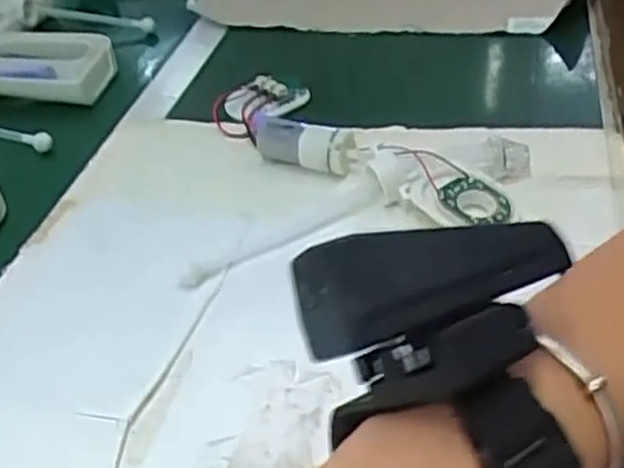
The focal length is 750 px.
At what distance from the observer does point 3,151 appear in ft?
1.848

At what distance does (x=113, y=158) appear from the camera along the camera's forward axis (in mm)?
499

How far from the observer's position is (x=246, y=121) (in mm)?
503

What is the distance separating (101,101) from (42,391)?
0.331m

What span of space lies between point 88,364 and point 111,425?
4.5 centimetres

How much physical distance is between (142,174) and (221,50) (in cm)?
22.6

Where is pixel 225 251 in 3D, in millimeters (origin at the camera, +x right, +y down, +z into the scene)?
(-48, 10, 419)

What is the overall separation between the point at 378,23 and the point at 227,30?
194 millimetres

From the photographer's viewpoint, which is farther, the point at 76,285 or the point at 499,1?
the point at 499,1

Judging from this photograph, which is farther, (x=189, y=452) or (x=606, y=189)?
(x=606, y=189)

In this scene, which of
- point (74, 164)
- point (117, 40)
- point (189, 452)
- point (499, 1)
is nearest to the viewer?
point (189, 452)

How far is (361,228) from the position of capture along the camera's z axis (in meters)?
0.431

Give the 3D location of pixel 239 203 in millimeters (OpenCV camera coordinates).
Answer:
(-44, -19, 464)

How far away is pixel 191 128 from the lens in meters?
0.517

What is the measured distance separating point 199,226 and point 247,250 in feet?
0.144

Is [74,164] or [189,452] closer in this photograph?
[189,452]

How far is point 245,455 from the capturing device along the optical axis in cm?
31.4

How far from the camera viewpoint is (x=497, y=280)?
0.620 feet

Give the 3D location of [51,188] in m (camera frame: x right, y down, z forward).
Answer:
(-0.197, -0.034, 0.578)

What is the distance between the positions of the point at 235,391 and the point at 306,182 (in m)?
0.160

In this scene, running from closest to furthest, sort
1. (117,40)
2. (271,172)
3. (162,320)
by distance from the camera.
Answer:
(162,320) < (271,172) < (117,40)

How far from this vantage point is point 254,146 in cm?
49.4

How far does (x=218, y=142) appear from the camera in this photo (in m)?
0.508
